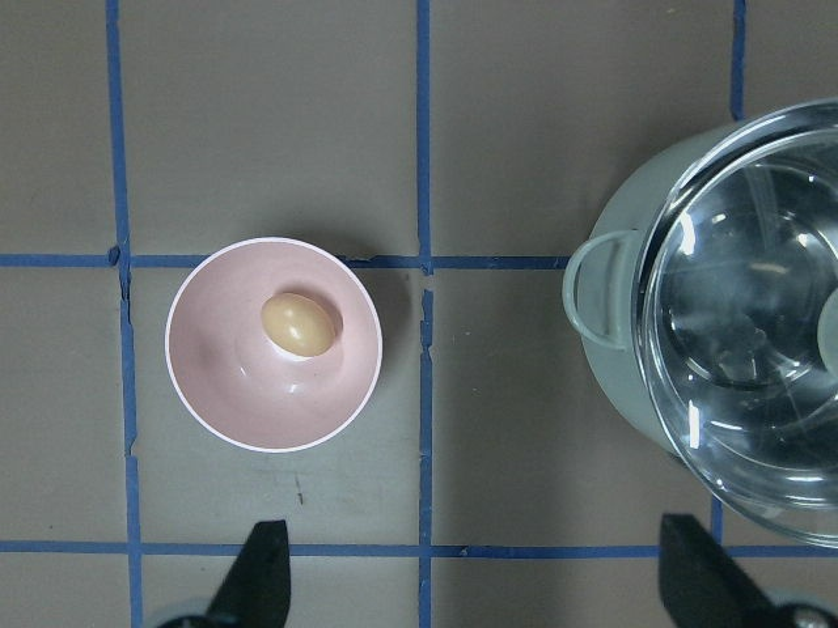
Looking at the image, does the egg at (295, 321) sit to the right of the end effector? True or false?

false

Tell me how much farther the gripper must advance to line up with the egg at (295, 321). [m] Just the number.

0.289

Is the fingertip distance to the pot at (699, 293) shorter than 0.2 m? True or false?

false

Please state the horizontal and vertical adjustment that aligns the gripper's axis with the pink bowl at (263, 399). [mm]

137 to the left / 41 down

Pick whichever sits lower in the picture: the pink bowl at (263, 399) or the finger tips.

the finger tips

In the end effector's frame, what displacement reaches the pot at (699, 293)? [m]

0.189 to the right / 0.041 up / 0.293 forward

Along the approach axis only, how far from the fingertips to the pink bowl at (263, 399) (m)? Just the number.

0.304

